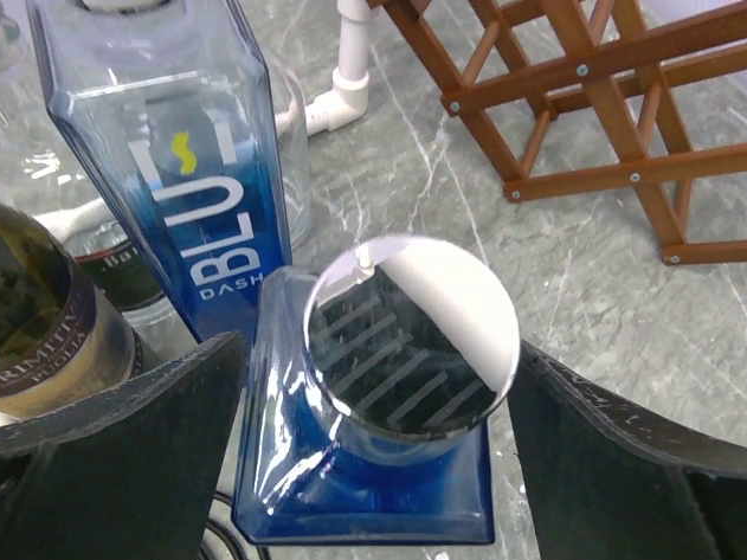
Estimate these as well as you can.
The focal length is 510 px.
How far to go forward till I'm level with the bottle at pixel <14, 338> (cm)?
3.0 centimeters
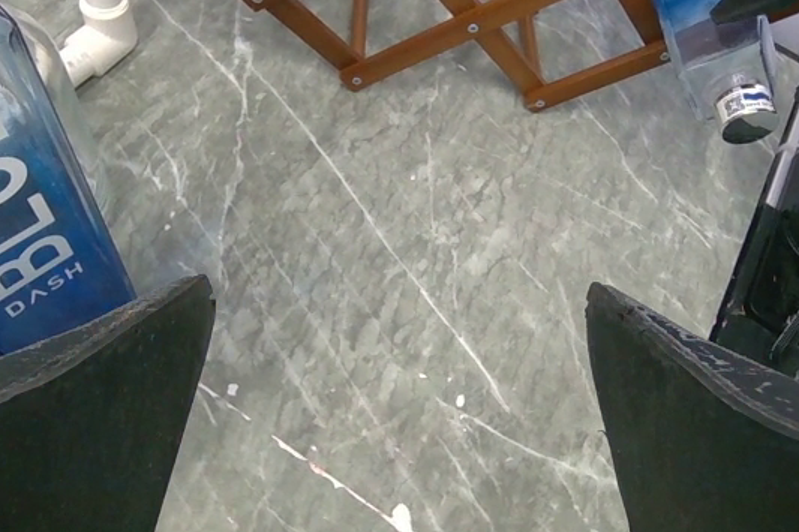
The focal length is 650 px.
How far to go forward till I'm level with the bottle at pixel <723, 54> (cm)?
25.6 centimeters
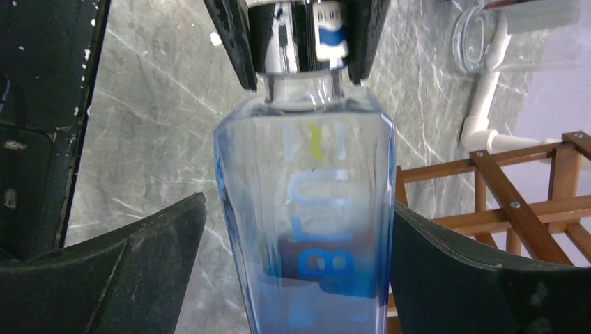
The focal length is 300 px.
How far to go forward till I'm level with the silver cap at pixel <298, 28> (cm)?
0.7 centimeters
